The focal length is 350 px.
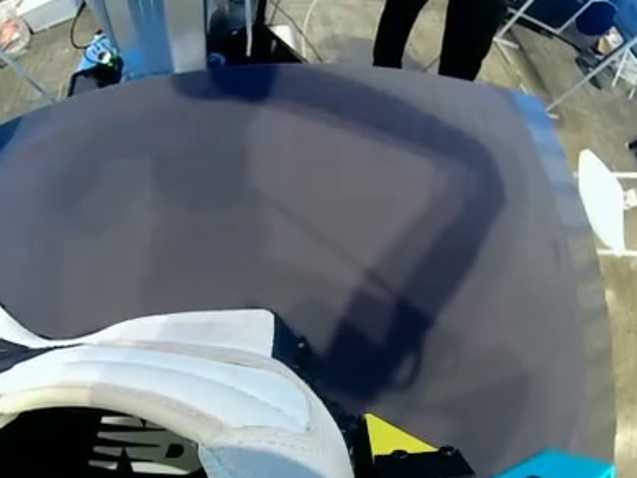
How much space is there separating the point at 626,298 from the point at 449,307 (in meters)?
2.09

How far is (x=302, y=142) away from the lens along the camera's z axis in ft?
1.46

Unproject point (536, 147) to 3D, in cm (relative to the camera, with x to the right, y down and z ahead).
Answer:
(40.3, -18.8, 54.9)

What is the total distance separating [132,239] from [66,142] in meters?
0.20

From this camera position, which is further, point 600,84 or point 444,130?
point 600,84

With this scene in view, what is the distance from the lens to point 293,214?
0.41 metres

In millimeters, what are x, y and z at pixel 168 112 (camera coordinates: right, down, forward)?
(-206, -178, 425)

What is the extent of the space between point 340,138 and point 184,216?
225 mm

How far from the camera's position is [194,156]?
1.352ft

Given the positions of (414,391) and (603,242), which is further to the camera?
(603,242)

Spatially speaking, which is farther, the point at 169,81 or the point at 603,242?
the point at 603,242

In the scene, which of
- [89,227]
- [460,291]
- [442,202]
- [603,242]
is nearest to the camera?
[89,227]

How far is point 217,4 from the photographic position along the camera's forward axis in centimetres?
68.5

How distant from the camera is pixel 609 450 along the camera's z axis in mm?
400

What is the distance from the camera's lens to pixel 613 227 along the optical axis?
1.02m

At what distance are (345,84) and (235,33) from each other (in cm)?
77.3

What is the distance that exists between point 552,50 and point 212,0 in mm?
2845

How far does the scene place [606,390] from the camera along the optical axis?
1.424 feet

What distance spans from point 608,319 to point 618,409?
170.2 cm

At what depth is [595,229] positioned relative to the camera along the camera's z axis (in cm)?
98.5

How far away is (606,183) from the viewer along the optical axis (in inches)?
42.57

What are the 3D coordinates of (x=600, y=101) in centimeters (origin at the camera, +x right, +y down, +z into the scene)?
(237.6, -131.5, 210.1)

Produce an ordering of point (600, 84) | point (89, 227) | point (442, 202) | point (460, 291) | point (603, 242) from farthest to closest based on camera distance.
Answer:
point (600, 84)
point (603, 242)
point (442, 202)
point (460, 291)
point (89, 227)
